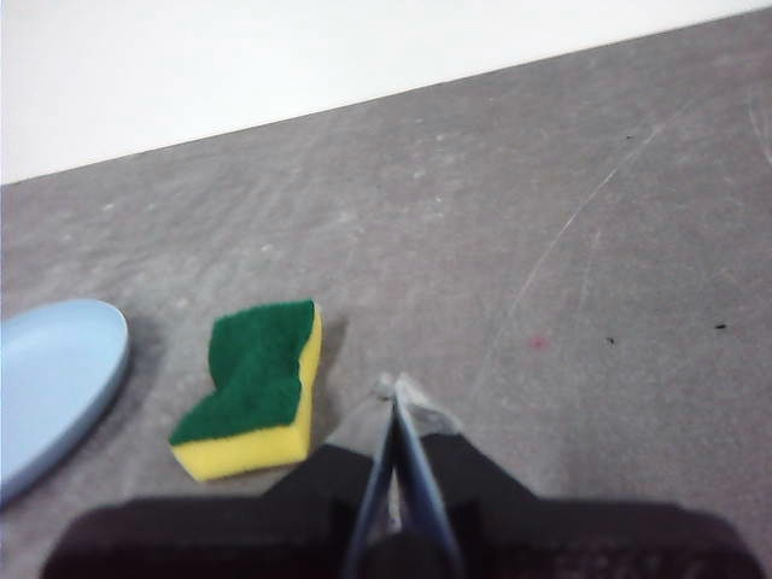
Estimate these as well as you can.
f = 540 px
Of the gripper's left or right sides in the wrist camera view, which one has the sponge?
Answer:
Left
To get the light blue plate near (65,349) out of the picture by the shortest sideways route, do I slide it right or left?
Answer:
Left
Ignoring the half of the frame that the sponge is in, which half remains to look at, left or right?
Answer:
Right
